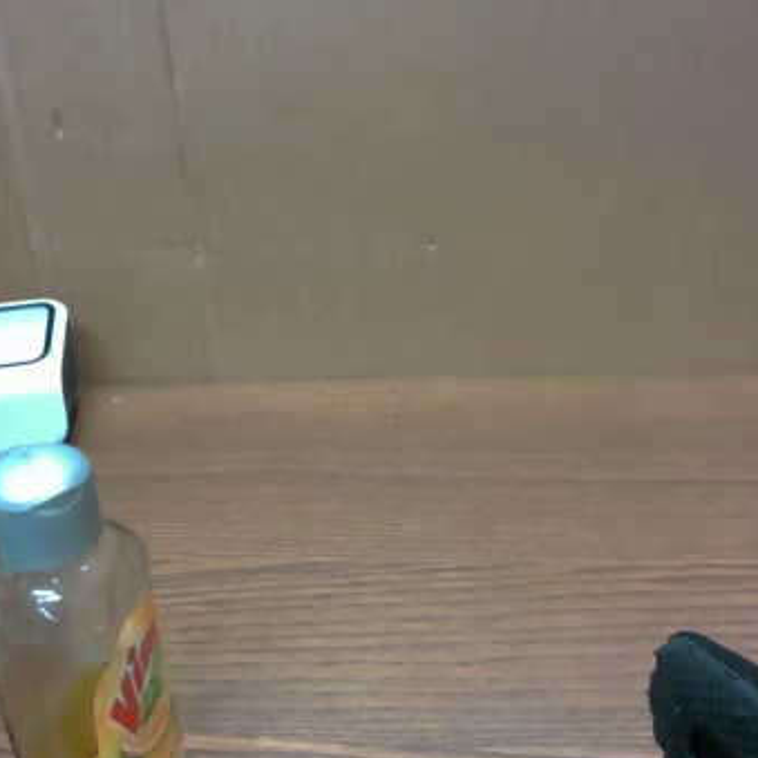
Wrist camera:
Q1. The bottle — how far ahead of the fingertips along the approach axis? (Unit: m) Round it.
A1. Roughly 0.08 m

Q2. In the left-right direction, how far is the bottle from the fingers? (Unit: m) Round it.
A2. Left by 0.07 m

